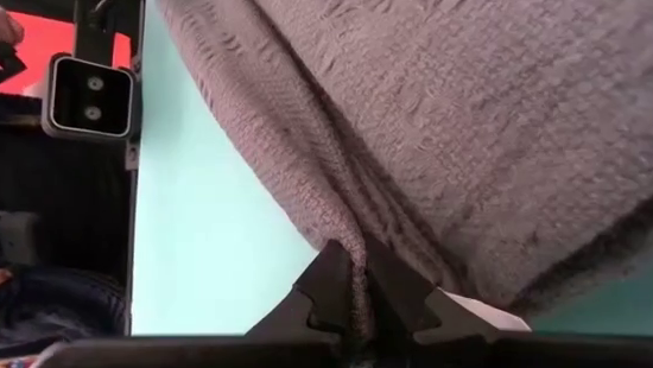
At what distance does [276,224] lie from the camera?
6.30 inches

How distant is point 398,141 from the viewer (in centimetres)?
11.8

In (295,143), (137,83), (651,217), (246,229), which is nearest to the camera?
(651,217)

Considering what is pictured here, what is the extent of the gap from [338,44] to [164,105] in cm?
13.7

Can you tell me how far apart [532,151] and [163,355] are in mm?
95

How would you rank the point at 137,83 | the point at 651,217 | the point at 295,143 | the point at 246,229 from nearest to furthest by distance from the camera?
the point at 651,217 → the point at 295,143 → the point at 246,229 → the point at 137,83

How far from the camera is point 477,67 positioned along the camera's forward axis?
0.354 feet

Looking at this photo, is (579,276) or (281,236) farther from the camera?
(281,236)

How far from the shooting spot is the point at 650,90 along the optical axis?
8.7cm

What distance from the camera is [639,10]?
0.294 feet

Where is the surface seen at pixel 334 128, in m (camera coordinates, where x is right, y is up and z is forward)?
(0.002, 0.018, 0.128)

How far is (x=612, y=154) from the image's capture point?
0.089m

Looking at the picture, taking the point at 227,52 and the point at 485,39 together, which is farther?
the point at 227,52

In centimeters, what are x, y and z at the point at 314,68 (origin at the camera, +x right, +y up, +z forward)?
(-0.5, 4.2, 14.0)

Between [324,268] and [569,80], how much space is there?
75mm

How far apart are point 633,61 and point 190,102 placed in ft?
0.620

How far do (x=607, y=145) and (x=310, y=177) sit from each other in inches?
2.88

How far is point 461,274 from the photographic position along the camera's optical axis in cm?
10.8

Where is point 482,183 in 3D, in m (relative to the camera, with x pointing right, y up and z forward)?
(0.041, 0.000, 0.103)

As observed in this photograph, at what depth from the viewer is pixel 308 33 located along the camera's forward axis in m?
0.147

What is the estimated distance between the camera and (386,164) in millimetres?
119

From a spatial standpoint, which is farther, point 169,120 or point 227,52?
point 169,120

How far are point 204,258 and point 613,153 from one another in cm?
16.8
